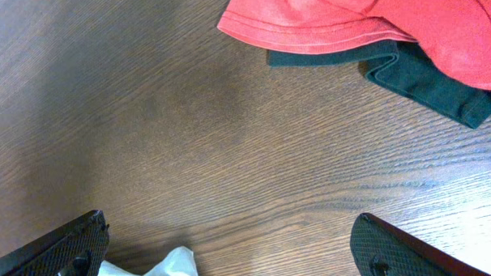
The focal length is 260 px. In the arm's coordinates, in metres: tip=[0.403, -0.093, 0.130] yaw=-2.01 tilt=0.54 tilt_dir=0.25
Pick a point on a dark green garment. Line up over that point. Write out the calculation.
Dark green garment: pixel (403, 72)
Spot straight below the gripper: (288, 167)
Gap right in the picture ≈ 0.083 m
Gap up in the picture ≈ 0.074 m
Picture right, in the arm's axes = (cos(yaw), sin(yaw)) = (cos(-2.01), sin(-2.01)) = (-0.425, -0.905)
Picture up, in the arm's axes = (-sin(yaw), cos(yaw)) = (0.905, -0.425)
Move = gap right × picture right + gap up × picture up = 0.083 × (-0.425, -0.905) + 0.074 × (0.905, -0.425) = (0.032, -0.107) m
Goal = tip + move = (0.403, -0.093) + (0.032, -0.107) = (0.435, -0.200) m
Length of the move = √(0.032² + (-0.107)²) = 0.112 m
Already lined up (within 0.02 m)? 0.112 ≥ 0.02, so no
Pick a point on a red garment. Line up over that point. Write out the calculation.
Red garment: pixel (313, 19)
Spot straight below the gripper: (288, 167)
Gap right in the picture ≈ 0.021 m
Gap up in the picture ≈ 0.120 m
Picture right, in the arm's axes = (cos(yaw), sin(yaw)) = (cos(-2.01), sin(-2.01)) = (-0.425, -0.905)
Picture up, in the arm's axes = (-sin(yaw), cos(yaw)) = (0.905, -0.425)
Move = gap right × picture right + gap up × picture up = 0.021 × (-0.425, -0.905) + 0.120 × (0.905, -0.425) = (0.100, -0.070) m
Goal = tip + move = (0.403, -0.093) + (0.100, -0.070) = (0.503, -0.163) m
Length of the move = √(0.100² + (-0.070)²) = 0.122 m
Already lined up (within 0.02 m)? 0.122 ≥ 0.02, so no
